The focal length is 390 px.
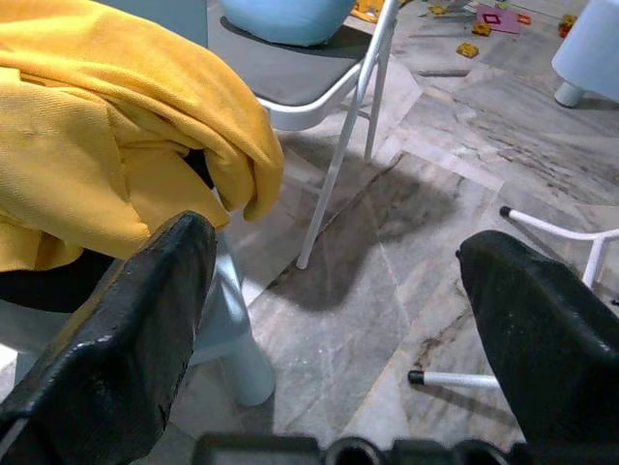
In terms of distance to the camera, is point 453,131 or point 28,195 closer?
point 28,195

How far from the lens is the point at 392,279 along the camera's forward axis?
957mm

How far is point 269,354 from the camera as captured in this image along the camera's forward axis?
0.83 metres

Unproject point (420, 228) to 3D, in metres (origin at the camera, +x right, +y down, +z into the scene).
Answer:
(0.301, -0.011, 1.054)

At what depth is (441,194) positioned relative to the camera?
1133 millimetres

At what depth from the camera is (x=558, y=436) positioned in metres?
0.07

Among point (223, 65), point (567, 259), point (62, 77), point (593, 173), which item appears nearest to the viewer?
point (62, 77)

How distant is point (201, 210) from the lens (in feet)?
0.92

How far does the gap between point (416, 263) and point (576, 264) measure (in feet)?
1.42

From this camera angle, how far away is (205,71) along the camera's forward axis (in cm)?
26.8

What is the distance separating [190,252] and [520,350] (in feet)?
0.23

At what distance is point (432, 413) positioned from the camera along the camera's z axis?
787 millimetres

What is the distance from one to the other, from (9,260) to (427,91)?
146.9cm

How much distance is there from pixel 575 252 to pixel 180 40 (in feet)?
3.70

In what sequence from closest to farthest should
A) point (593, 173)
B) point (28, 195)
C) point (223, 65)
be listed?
point (28, 195) < point (223, 65) < point (593, 173)

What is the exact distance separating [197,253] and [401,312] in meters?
0.88

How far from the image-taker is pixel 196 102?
10.16 inches

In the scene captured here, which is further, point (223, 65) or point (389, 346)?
point (389, 346)

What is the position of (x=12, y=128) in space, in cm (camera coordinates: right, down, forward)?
(-16.2, -5.7, 21.0)

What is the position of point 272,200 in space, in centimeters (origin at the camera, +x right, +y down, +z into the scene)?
(-3.2, -2.7, 33.2)

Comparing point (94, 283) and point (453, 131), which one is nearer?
point (94, 283)

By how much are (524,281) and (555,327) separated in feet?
0.04

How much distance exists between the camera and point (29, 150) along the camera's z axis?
212 millimetres
